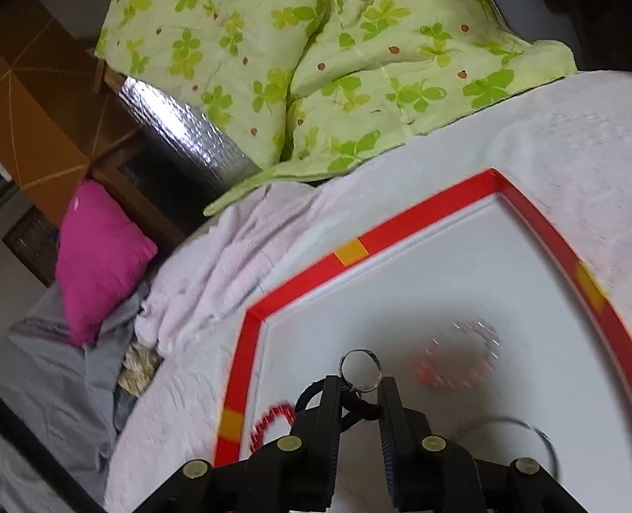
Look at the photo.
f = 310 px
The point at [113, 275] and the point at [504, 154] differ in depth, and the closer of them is the point at [504, 154].
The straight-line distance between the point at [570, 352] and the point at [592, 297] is 3.0 centimeters.
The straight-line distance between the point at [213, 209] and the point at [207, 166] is 35.4 centimeters.
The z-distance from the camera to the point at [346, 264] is 26.8 centimeters.
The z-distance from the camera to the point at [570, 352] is 10.7 centimeters.
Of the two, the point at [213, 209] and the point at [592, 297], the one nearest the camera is the point at [592, 297].
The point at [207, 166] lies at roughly 93.5 centimeters from the camera.
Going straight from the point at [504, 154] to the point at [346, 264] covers 19.8 centimeters.
